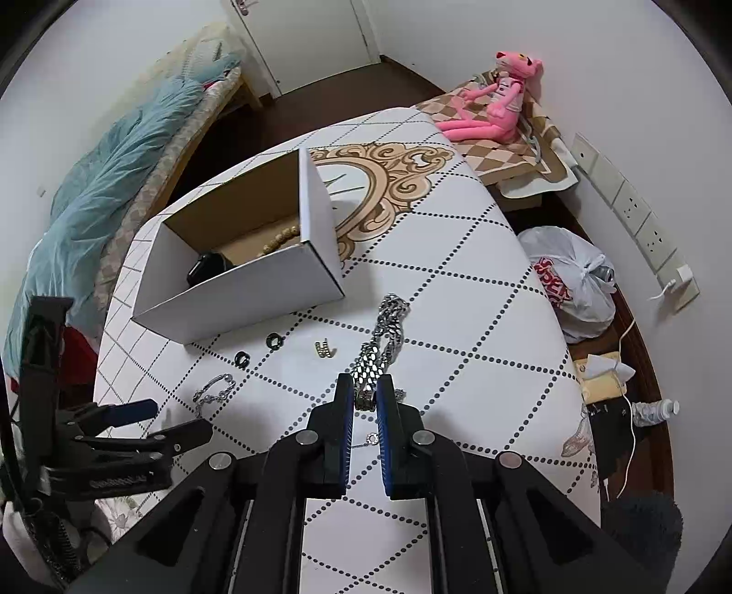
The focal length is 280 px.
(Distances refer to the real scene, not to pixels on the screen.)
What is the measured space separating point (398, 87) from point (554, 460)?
1909 millimetres

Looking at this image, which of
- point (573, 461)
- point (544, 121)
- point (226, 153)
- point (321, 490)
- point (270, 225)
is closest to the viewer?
point (321, 490)

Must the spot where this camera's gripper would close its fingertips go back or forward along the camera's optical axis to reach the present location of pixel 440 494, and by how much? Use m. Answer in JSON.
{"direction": "back", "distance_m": 0.077}

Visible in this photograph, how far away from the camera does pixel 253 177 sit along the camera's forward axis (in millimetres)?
225

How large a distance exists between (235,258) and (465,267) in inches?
8.77

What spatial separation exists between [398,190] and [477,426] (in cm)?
21.6

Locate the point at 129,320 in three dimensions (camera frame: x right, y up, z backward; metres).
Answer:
(-0.332, -0.014, -0.297)

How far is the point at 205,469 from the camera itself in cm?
5.7

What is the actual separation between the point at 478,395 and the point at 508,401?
21mm

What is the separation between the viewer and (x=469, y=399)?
0.162 meters

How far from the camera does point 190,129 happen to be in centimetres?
78.4

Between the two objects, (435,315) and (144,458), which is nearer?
(144,458)

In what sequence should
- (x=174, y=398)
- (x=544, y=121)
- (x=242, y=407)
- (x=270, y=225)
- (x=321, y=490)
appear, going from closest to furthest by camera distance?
1. (x=321, y=490)
2. (x=242, y=407)
3. (x=174, y=398)
4. (x=270, y=225)
5. (x=544, y=121)

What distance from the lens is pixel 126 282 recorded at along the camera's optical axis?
34.5 centimetres

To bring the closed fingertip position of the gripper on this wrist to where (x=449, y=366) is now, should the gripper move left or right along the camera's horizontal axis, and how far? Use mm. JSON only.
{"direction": "right", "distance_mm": 54}

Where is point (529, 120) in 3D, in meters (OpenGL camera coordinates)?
(0.432, 0.498, -0.518)

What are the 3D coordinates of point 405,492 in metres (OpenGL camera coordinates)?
(0.011, -0.048, -0.063)

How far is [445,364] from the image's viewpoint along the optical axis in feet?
0.576

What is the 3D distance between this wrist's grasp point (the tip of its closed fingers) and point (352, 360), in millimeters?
66

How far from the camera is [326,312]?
0.708ft

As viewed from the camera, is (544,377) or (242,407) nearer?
(544,377)

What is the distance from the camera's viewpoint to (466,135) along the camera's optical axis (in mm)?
589

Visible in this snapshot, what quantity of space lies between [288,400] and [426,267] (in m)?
0.143

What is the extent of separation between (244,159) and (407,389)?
162.6 cm

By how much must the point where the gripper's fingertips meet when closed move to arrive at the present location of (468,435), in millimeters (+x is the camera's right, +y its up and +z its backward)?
(63, -40, -23)

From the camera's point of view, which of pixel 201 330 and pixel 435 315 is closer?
pixel 435 315

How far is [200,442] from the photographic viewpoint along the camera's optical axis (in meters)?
0.160
